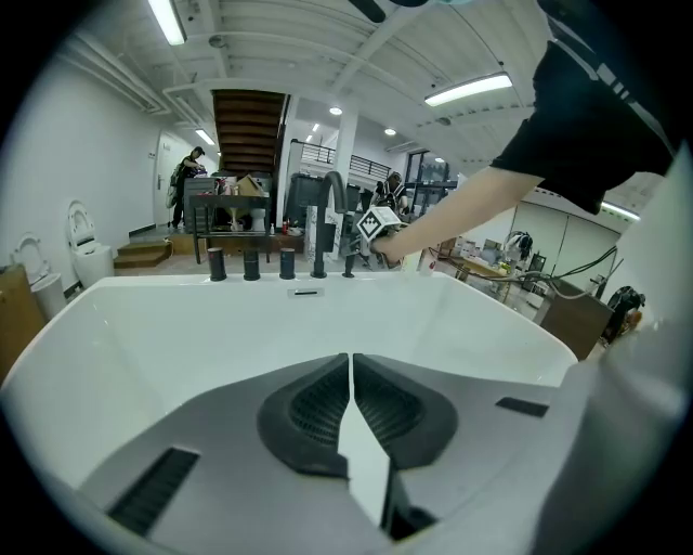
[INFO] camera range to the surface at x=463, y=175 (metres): 3.72
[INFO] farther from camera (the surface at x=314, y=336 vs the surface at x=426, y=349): surface at x=426, y=349
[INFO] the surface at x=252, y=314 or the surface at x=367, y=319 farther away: surface at x=367, y=319
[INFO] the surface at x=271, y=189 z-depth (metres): 2.87
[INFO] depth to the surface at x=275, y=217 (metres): 2.62
